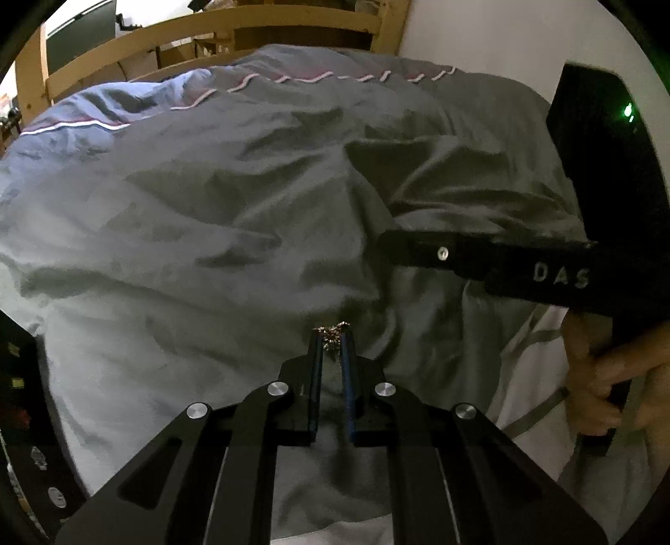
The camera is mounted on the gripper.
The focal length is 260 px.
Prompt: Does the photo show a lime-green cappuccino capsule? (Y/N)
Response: N

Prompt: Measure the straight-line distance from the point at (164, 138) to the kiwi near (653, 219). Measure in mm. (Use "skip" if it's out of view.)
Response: skip

Prompt: How far is the point at (316, 291) from me, looking through this camera? Measure in mm.
Response: approx. 160 millimetres

Prompt: What's the range from the camera to the point at (212, 342)? Measure in mm.
Response: approx. 135 millimetres

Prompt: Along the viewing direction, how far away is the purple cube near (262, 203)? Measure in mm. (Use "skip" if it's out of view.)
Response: skip

